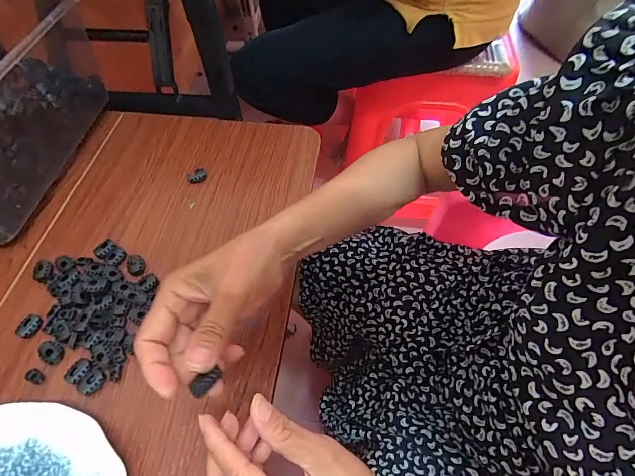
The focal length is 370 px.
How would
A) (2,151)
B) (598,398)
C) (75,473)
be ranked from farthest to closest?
(2,151) > (75,473) > (598,398)

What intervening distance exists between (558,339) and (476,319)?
0.614ft

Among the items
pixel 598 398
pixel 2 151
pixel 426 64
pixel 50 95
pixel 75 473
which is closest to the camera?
pixel 598 398

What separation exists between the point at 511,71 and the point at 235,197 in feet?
1.77

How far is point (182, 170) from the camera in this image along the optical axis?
0.46 meters

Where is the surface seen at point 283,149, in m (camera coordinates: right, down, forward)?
(-0.044, -0.114, 0.476)

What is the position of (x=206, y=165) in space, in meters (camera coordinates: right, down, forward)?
(-0.140, -0.091, 0.468)

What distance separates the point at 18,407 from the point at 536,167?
0.43 m

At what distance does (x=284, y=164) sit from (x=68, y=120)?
26.1 centimetres

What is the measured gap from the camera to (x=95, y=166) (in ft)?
1.55

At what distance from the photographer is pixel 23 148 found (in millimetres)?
394

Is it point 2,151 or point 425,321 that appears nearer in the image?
point 2,151

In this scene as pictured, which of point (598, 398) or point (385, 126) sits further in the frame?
point (385, 126)

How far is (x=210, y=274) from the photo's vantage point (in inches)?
10.30

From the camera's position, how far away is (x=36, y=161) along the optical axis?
414 millimetres

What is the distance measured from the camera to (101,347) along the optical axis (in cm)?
33.8

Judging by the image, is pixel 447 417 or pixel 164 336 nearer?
pixel 164 336

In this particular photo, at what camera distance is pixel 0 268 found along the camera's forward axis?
389 mm

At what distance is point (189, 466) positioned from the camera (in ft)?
0.98

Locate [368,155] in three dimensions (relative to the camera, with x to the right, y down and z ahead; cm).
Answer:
(5.4, -8.7, 39.0)

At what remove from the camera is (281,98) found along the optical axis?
68.7 cm

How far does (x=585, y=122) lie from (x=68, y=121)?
514 millimetres

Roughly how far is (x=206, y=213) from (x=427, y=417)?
36.0 cm
